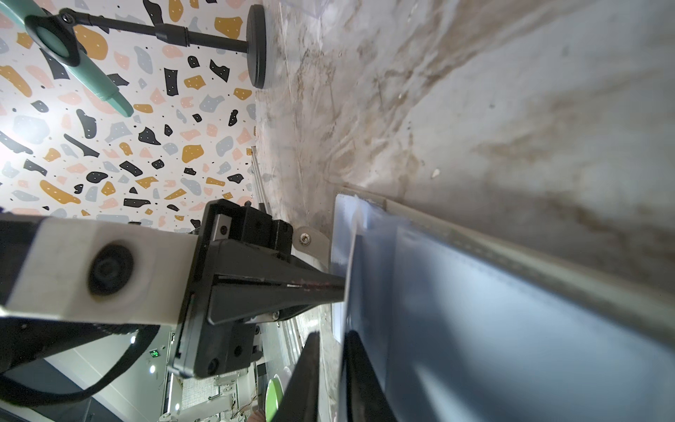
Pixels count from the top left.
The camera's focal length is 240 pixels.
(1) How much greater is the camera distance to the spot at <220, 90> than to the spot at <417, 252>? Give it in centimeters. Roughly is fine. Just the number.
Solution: 46
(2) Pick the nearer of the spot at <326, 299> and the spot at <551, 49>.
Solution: spot at <551, 49>
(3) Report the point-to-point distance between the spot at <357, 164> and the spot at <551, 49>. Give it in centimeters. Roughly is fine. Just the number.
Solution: 9
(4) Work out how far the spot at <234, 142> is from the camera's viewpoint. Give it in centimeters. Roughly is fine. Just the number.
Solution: 64
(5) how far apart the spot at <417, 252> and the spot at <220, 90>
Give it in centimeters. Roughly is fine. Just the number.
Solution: 61
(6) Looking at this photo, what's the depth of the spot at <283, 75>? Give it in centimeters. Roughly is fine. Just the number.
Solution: 28
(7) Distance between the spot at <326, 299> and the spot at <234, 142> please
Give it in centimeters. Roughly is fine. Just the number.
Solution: 62
